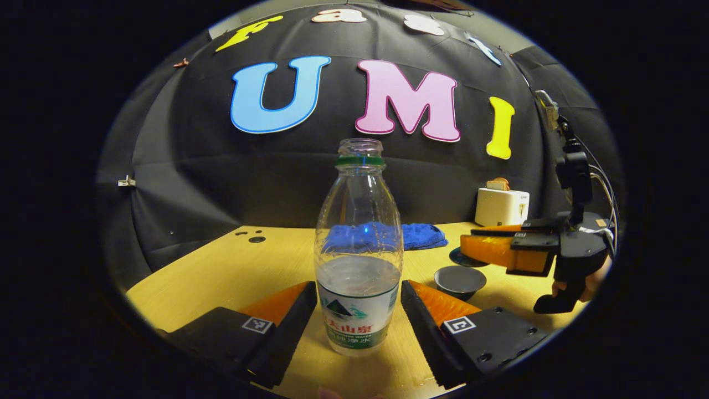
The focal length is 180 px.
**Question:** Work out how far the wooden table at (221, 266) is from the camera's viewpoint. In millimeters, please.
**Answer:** Its depth is about 283 mm.

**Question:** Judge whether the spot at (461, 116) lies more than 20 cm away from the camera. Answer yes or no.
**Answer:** yes

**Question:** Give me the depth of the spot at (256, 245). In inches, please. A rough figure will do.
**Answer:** Roughly 17 in from the viewpoint.

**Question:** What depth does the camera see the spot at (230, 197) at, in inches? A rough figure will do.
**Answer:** I'd estimate 20 in.

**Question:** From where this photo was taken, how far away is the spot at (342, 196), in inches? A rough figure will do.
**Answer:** About 4 in from the camera.

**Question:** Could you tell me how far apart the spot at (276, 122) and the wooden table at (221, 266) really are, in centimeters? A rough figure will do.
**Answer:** Just about 44 cm.

